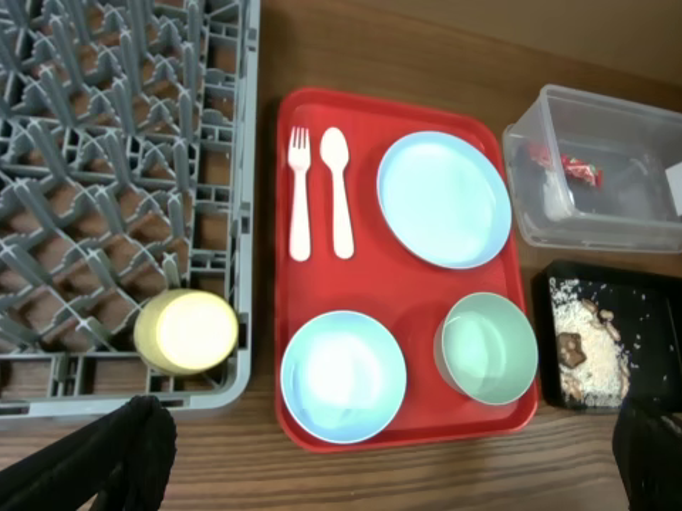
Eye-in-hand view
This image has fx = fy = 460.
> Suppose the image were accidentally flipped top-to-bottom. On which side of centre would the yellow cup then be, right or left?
left
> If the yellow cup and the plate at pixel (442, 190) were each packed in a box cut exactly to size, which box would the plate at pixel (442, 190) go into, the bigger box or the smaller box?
the bigger box
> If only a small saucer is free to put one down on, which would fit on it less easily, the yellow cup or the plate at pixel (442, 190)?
the plate
